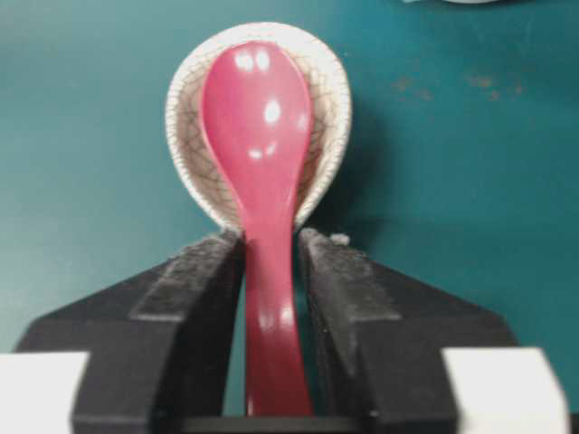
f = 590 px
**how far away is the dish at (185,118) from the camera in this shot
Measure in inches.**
7.9 in

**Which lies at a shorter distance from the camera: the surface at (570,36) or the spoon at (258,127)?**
The spoon at (258,127)

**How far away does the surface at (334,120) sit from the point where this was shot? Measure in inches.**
7.6 in

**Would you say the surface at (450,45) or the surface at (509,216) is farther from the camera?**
The surface at (450,45)

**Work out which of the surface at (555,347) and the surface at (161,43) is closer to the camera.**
The surface at (555,347)

